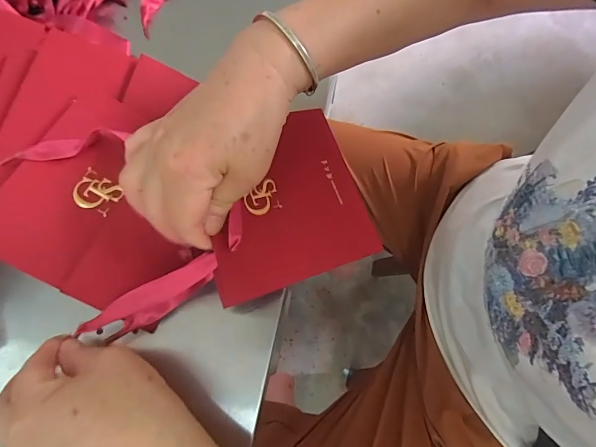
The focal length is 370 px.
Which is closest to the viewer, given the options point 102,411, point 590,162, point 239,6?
point 102,411

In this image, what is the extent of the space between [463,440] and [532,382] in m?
0.163

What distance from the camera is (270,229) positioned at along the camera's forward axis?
0.927 feet

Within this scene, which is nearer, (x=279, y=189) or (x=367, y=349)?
(x=279, y=189)

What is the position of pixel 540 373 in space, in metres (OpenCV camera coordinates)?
(0.161, 0.099, 0.249)

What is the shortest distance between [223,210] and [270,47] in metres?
0.105

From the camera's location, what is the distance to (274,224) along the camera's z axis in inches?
11.25

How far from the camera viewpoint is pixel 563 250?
0.251 m

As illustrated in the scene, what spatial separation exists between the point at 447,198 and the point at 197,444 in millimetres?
383

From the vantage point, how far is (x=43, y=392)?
0.648 ft

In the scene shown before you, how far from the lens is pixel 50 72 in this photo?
0.294m

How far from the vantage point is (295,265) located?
281mm

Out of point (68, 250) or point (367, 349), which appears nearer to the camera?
point (68, 250)

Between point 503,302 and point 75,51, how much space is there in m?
0.409

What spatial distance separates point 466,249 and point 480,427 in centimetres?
18.4

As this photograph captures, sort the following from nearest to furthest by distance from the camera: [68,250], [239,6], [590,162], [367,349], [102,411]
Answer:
1. [102,411]
2. [590,162]
3. [68,250]
4. [239,6]
5. [367,349]

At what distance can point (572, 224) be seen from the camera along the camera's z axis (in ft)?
0.789

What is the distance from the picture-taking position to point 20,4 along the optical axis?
1.168ft

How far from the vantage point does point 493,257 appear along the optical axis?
0.307m

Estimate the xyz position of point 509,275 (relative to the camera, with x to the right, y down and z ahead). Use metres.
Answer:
(0.166, 0.041, 0.293)

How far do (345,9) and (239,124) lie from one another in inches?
4.08

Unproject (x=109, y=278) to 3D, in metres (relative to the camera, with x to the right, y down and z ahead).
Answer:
(-0.137, 0.040, 0.265)
